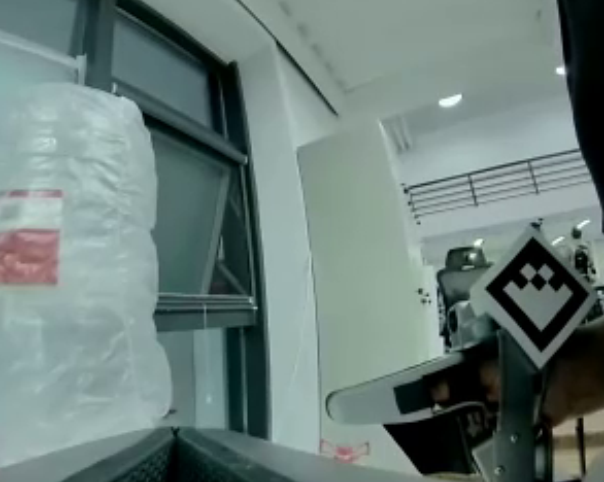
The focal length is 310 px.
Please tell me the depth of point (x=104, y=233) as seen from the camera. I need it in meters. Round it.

0.28 m

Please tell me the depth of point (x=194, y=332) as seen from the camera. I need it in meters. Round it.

1.75 m

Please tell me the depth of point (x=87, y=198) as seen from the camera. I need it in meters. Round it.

0.27 m

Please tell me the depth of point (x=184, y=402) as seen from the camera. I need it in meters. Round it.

1.61 m

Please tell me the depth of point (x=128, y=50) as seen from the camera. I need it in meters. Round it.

1.31 m

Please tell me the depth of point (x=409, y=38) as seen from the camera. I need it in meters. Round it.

2.56 m

